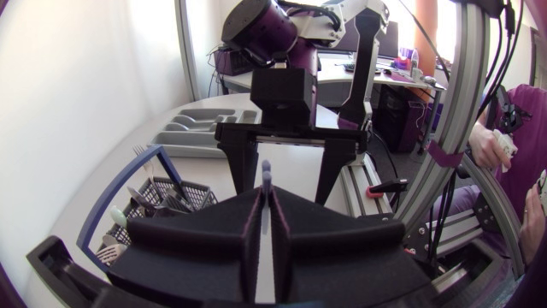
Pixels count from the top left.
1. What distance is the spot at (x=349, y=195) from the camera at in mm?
380
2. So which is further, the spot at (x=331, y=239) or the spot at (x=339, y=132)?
spot at (x=339, y=132)
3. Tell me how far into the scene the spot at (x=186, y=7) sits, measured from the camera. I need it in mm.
766
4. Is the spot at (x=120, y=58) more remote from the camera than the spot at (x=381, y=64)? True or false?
False.
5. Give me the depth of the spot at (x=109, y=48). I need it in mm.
590
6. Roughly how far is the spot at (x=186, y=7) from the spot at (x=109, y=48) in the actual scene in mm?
437
